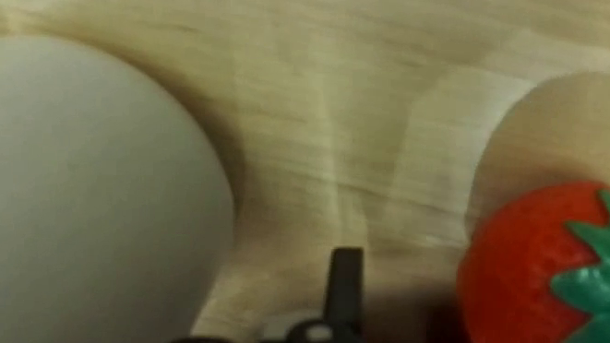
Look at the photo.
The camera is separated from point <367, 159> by 16.4 cm.
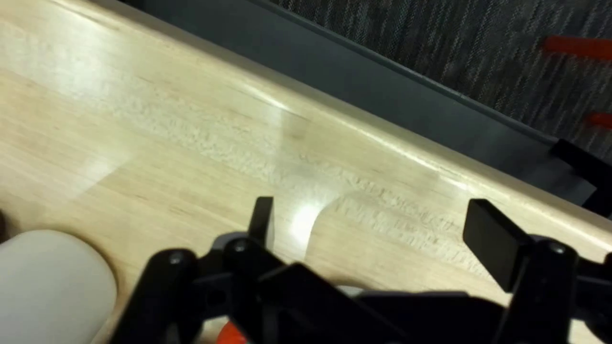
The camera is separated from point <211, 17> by 113.2 cm.
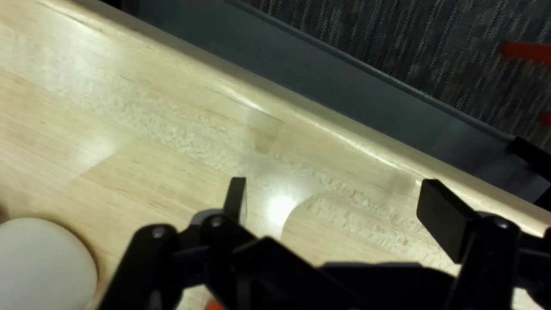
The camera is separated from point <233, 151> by 18.6 cm.
